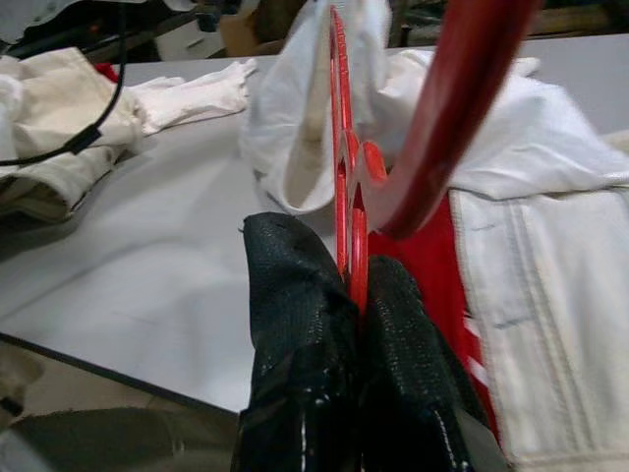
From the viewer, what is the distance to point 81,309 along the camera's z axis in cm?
31.3

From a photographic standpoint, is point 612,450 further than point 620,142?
No

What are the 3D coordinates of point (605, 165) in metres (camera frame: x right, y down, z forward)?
(0.163, -0.038, 0.222)

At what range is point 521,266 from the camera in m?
0.20

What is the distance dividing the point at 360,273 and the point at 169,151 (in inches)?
19.55

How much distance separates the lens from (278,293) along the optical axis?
7.4cm

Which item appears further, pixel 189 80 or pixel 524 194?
pixel 189 80

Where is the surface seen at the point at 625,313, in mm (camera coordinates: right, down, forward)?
(137, 35, 174)

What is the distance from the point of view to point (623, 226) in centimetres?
20.4

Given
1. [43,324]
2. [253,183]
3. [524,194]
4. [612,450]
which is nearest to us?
[612,450]

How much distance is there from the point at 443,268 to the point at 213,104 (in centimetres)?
49.8

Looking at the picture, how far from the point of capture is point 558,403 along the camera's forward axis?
0.555 ft

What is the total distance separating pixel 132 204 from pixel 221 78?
35.3 centimetres

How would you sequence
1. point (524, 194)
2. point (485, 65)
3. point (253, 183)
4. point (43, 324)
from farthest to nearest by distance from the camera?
point (253, 183), point (43, 324), point (524, 194), point (485, 65)

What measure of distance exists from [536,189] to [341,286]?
200 mm

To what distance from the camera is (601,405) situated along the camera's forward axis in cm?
16.0

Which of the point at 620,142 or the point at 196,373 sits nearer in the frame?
the point at 196,373

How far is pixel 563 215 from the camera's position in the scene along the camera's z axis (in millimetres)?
213

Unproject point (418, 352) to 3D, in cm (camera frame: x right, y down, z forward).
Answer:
(1.5, 1.8, 5.9)

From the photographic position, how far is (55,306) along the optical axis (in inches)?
12.60

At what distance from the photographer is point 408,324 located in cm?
6.4

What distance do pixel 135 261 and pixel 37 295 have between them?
82 millimetres

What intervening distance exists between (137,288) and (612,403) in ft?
1.02
